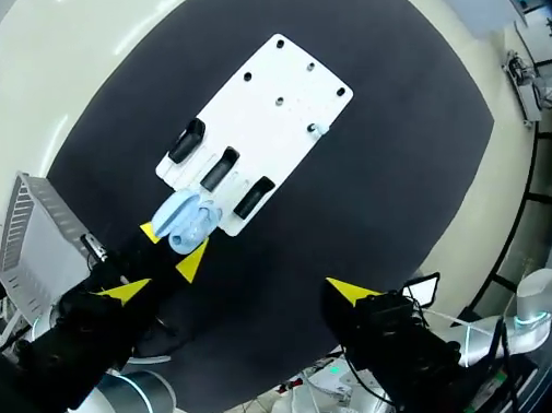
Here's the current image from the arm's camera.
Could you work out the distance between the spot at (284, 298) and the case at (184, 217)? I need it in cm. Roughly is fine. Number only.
25
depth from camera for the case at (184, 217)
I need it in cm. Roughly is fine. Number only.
17
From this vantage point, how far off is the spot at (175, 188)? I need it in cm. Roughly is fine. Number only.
31
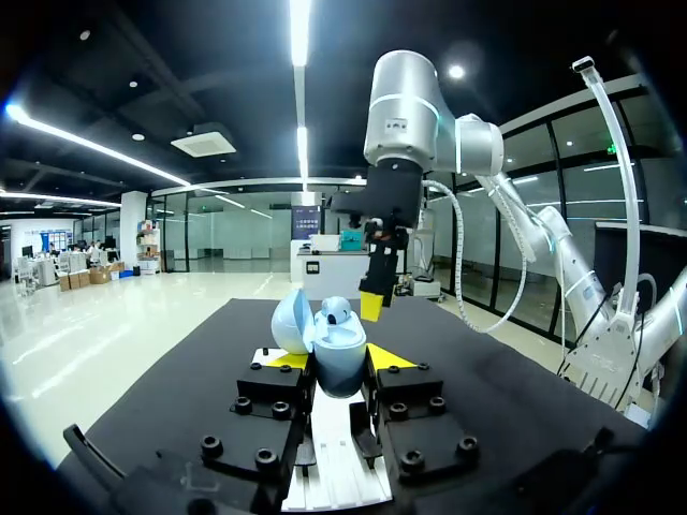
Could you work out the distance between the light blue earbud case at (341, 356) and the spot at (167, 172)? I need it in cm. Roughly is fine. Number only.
553
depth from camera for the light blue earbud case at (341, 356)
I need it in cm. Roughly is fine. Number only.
9
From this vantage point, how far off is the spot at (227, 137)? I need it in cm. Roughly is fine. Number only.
277
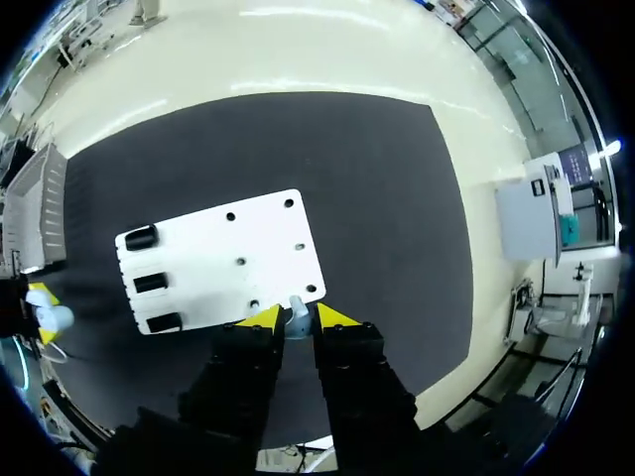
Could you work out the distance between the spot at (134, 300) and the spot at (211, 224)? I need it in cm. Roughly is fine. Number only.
18
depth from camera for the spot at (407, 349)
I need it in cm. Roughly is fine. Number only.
31
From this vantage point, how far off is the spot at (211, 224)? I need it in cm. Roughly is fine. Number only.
26
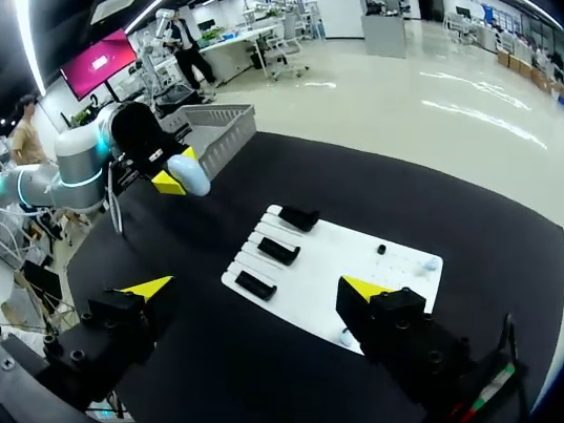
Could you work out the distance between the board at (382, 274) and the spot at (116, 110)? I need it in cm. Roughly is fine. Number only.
43
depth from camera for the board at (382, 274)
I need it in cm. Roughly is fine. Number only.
27
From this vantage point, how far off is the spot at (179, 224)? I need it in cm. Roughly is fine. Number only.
42
